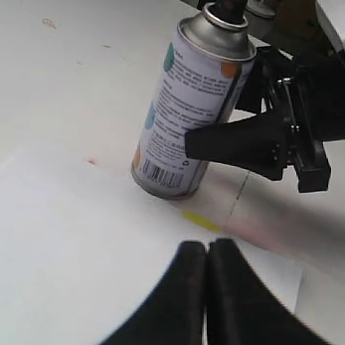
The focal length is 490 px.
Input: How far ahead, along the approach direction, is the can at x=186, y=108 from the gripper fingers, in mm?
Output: Approx. 218 mm.
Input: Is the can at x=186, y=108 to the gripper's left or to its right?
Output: Left for the can at x=186, y=108.
